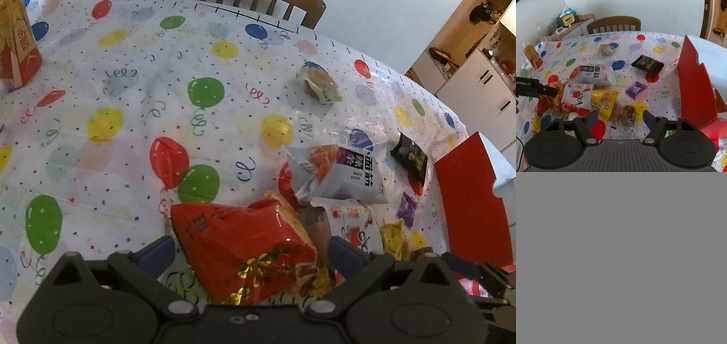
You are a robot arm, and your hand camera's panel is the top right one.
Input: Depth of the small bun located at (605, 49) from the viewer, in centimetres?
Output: approx. 31.2 centimetres
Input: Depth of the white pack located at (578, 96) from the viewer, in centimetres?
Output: approx. 19.9 centimetres
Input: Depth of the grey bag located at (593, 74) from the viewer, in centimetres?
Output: approx. 23.1 centimetres
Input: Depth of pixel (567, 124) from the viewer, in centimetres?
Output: approx. 7.5 centimetres
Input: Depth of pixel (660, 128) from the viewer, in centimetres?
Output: approx. 7.0 centimetres
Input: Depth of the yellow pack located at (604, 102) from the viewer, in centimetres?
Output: approx. 18.8 centimetres
